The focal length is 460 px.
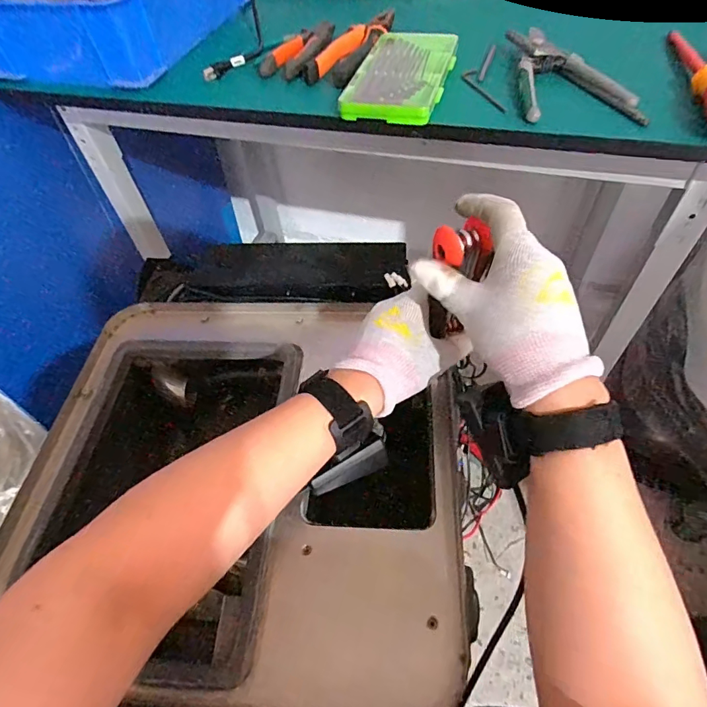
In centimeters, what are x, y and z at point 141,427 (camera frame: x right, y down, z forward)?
(-22.1, 7.7, 47.6)

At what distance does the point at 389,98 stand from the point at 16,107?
1.829 ft

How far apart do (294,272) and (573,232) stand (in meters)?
0.851

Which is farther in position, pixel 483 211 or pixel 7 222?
pixel 7 222

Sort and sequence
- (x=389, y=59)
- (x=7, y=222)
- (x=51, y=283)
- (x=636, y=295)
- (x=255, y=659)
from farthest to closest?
(x=51, y=283) → (x=7, y=222) → (x=636, y=295) → (x=389, y=59) → (x=255, y=659)

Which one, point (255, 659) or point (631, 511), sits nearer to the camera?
point (631, 511)

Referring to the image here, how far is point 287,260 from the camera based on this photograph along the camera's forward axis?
581 mm

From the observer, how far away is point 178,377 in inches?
19.57

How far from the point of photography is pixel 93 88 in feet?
1.901

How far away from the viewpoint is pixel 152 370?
489 mm

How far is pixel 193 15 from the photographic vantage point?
2.050 ft

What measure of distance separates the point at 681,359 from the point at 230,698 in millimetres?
933

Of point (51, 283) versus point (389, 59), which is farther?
point (51, 283)

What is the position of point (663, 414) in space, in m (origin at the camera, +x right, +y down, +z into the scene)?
(0.604, 0.119, 0.892)

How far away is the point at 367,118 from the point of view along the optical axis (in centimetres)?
48.6

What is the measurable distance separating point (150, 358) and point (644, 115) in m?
0.553

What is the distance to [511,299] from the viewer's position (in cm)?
28.1

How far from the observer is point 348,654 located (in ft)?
1.082

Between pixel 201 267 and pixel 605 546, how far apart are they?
1.766ft

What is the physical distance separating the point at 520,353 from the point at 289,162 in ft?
3.937

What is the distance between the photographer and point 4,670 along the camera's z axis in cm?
20.1

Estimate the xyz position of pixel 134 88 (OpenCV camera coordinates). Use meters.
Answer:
(-0.280, -0.338, 0.584)

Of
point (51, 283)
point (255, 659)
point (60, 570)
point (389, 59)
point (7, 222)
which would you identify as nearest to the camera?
point (60, 570)
